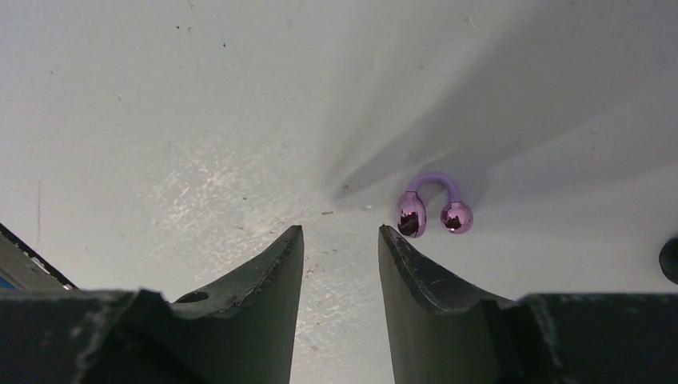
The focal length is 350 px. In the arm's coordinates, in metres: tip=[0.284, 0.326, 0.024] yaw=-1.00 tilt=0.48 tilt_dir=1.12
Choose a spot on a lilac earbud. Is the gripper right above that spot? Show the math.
Lilac earbud: pixel (455, 215)
Going straight down, the gripper lands at: (347, 219)
Error right in the picture ≈ 0.046 m
Error up in the picture ≈ 0.013 m
Picture right, in the arm's axes = (cos(yaw), sin(yaw)) = (cos(-1.00), sin(-1.00)) = (0.540, -0.841)
Picture up, in the arm's axes = (-sin(yaw), cos(yaw)) = (0.841, 0.540)
Move = error right · picture right + error up · picture up = 0.046 · (0.540, -0.841) + 0.013 · (0.841, 0.540) = (0.036, -0.032) m
Goal = tip + move = (0.284, 0.326) + (0.036, -0.032) = (0.320, 0.294) m
Distance to move = √(0.036² + (-0.032)²) = 0.048 m
Lined up (within 0.02 m)? 0.048 ≥ 0.02, so no
